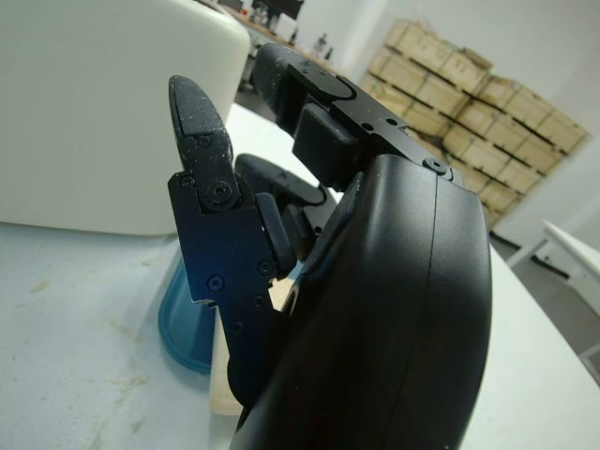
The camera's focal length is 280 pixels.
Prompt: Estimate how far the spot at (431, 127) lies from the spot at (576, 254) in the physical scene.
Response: About 2180 millimeters.

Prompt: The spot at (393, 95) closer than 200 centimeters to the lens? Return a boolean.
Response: False

